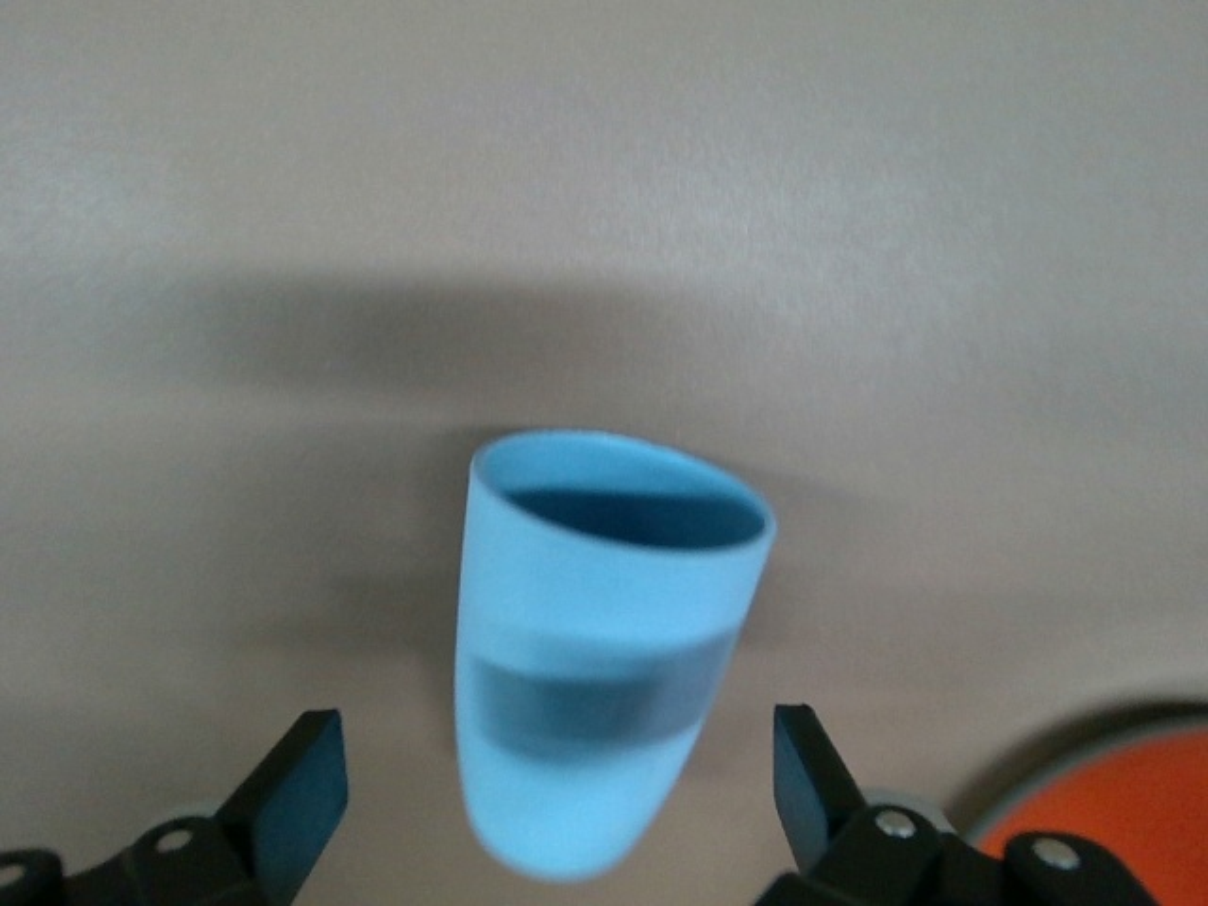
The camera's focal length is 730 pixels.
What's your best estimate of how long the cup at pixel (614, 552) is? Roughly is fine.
Best guess, 5 in.
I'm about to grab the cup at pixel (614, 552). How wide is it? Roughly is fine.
Best guess: 3 in.
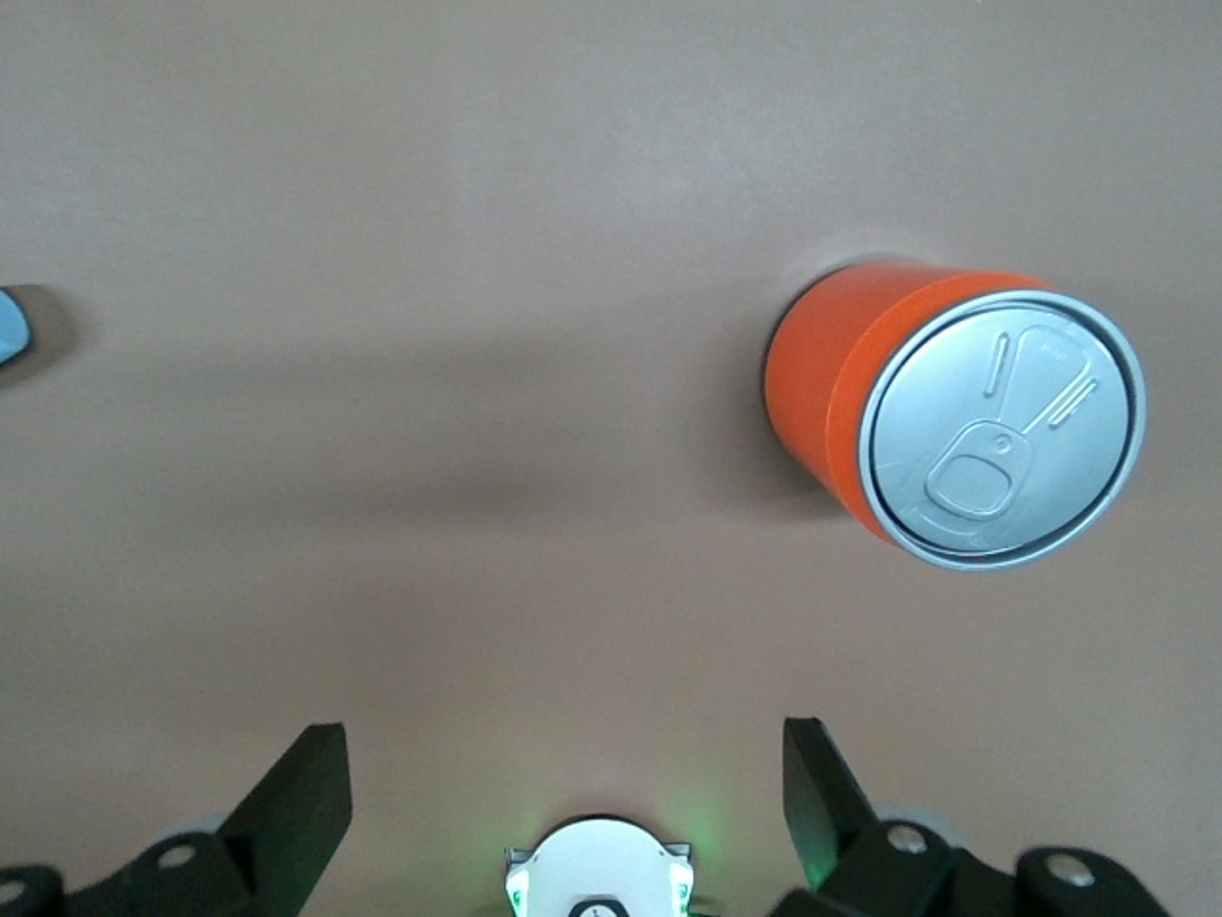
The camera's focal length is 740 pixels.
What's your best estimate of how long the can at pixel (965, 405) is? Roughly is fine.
Best guess, 10 in.
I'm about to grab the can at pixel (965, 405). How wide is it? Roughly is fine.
Best guess: 6 in.
